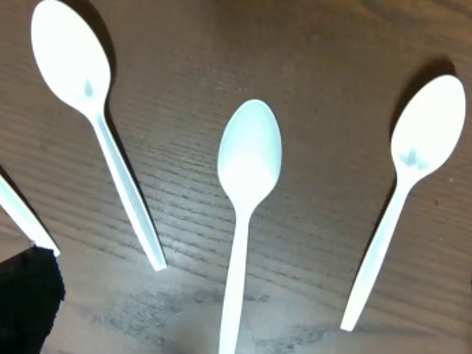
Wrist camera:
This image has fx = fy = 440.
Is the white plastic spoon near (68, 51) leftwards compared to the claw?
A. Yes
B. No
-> A
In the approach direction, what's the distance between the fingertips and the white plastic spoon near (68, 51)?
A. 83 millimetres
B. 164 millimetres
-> B
